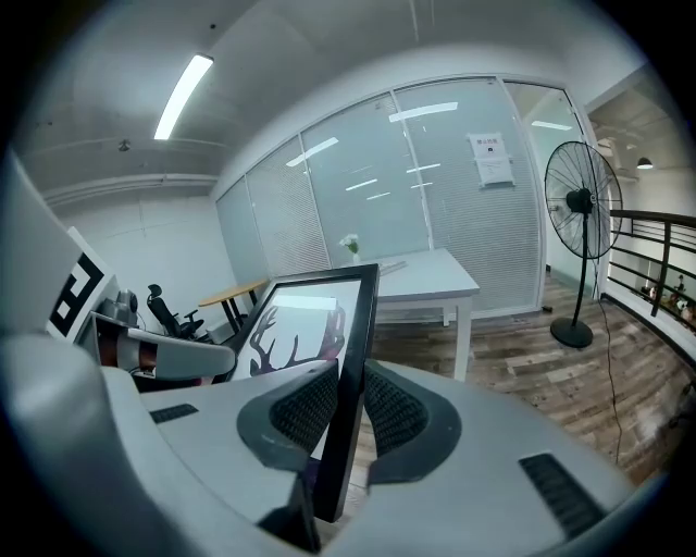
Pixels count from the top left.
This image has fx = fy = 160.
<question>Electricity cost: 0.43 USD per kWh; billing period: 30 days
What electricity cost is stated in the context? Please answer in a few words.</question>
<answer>0.43 USD per kWh</answer>
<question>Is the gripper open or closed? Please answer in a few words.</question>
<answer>Mostly closed, with a narrow gap</answer>
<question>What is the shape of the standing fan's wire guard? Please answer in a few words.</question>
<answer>Round</answer>
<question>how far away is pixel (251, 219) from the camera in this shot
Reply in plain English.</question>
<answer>Its depth is about 219 cm.</answer>
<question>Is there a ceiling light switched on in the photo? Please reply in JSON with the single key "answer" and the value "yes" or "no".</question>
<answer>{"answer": "yes"}</answer>
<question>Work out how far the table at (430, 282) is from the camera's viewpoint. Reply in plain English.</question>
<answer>The camera is 64 cm from the table at (430, 282).</answer>
